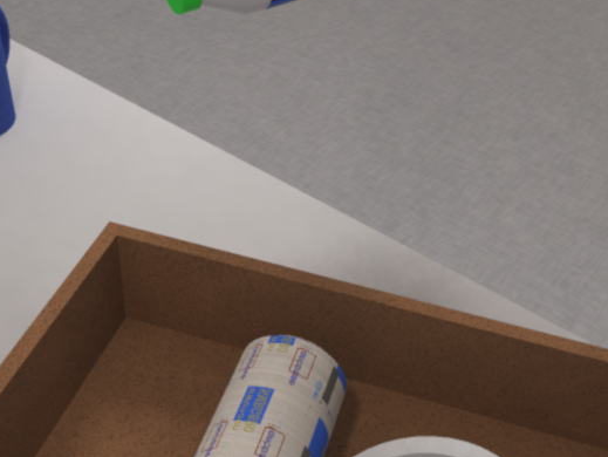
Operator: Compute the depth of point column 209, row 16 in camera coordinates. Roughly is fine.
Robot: 2.35 m.
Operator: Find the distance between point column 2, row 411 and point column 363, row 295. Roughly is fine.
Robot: 0.20 m.
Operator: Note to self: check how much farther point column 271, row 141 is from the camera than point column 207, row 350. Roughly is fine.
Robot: 1.37 m.
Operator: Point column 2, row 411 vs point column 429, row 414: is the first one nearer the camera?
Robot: Yes.
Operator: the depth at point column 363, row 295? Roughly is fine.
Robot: 0.50 m.
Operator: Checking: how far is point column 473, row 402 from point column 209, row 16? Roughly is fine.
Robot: 1.98 m.
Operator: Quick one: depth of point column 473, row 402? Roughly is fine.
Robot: 0.52 m.
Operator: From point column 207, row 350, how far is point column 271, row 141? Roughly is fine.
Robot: 1.40 m.
